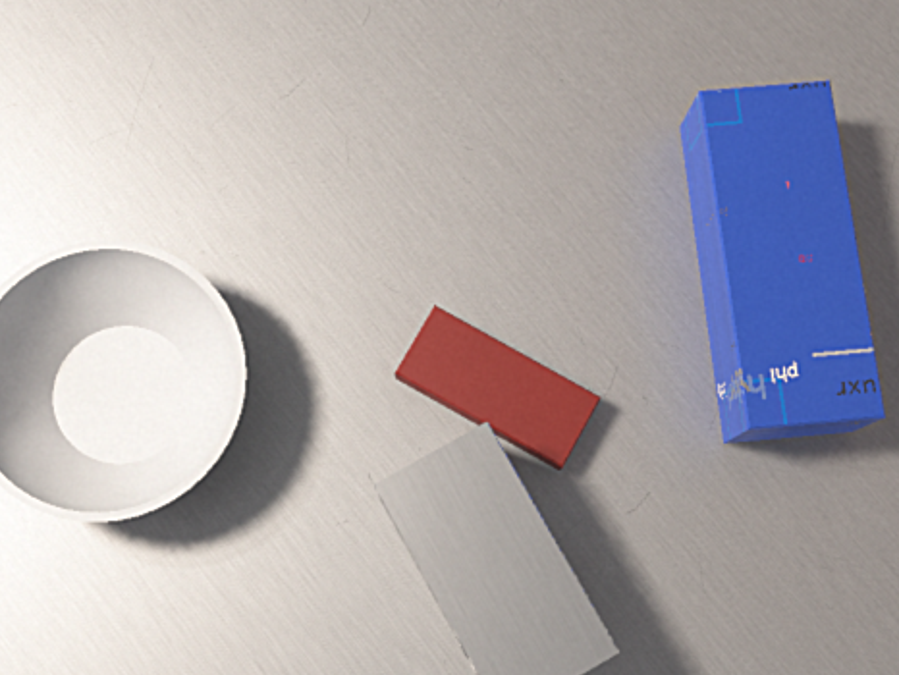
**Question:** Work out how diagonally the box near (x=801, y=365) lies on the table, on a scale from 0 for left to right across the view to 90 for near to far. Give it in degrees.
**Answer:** Approximately 85°.

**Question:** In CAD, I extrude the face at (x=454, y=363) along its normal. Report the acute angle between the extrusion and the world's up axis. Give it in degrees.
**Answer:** Approximately 0°.

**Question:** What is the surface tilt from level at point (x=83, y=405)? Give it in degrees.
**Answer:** Approximately 0°.

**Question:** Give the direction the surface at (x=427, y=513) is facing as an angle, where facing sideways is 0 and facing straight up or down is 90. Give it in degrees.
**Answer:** Approximately 90°.

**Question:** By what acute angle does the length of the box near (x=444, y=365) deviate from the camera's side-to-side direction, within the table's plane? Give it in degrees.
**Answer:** Approximately 29°.

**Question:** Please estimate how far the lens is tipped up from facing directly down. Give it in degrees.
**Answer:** Approximately 13°.

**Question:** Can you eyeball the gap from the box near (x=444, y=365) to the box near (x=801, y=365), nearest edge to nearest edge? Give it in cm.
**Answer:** Approximately 4.7 centimeters.

